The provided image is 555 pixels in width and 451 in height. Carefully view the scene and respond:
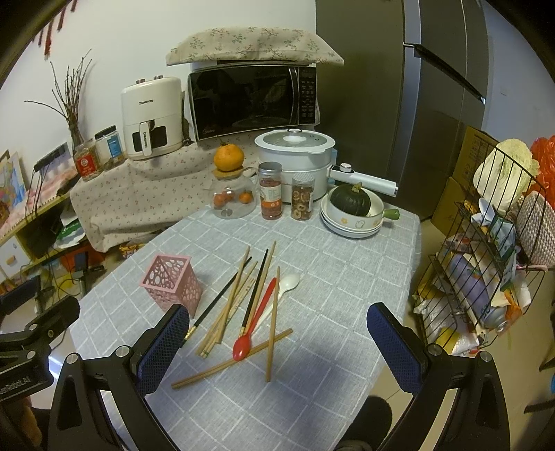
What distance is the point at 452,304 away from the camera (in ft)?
1.289

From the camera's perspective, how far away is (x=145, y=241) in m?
0.708

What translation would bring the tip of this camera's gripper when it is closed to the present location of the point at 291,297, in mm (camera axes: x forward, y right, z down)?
(271, 22, 66)

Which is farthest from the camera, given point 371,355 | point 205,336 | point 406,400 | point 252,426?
point 406,400

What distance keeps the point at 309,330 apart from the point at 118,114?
927 mm

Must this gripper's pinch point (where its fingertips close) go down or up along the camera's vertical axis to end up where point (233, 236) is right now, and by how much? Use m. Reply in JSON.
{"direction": "up", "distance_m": 0.054}

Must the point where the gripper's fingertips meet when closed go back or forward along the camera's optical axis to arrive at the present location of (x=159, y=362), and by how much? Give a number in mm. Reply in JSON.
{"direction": "back", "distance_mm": 60}

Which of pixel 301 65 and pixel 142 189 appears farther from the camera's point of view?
pixel 142 189

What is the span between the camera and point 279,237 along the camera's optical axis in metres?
0.524

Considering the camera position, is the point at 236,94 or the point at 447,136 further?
the point at 447,136

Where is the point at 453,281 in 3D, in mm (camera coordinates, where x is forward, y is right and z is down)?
(411, 451, 97)

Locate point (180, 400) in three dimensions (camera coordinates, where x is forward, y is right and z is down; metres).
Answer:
(0.246, -0.158, 0.251)

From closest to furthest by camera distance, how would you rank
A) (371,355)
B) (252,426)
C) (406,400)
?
(252,426), (371,355), (406,400)

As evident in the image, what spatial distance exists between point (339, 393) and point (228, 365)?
0.182m

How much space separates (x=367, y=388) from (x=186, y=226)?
1.882ft

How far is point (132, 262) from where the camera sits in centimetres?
46.0

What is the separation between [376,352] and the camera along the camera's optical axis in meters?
0.307

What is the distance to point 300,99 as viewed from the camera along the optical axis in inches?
25.12

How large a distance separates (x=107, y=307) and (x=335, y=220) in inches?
23.00

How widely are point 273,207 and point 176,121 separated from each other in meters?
0.493

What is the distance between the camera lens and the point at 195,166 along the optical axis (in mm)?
696

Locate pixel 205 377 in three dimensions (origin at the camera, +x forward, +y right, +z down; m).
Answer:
(0.282, -0.119, 0.216)

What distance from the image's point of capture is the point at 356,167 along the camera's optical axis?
85.0 cm

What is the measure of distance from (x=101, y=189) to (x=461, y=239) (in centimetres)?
114.9

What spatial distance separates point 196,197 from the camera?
0.760 metres

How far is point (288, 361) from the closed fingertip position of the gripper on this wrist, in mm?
236

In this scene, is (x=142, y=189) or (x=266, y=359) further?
(x=142, y=189)
